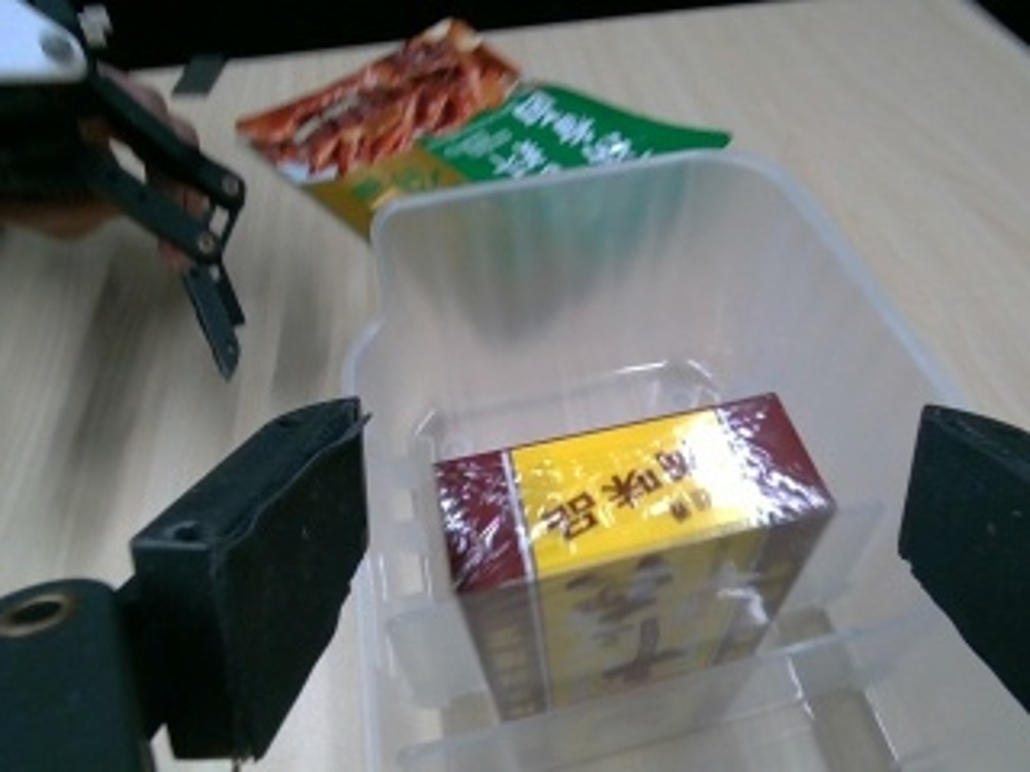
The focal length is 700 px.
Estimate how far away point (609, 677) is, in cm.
14.3
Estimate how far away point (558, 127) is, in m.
0.374
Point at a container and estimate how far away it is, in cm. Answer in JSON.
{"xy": [638, 291], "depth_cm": 25.2}
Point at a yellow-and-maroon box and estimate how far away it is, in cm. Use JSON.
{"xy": [635, 529], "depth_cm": 10.2}
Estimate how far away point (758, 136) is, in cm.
38.5
